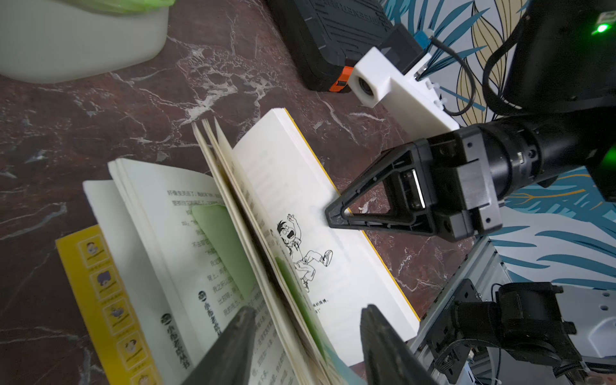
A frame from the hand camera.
Given the book at [306, 271], is the printed page at [165, 190] down or up from it in the picture?

Up

The printed page at [165, 190] needs to end up where the yellow cover at [107, 313] is; how far left/right, up/down and forward/back should it go by the camera's axes?

7.2 centimetres to the left, then 9.1 centimetres down, then 4.0 centimetres forward

To bring the book at [306, 271] to the yellow cover at [107, 313], is the motion to the right or to the left in the image?

Left

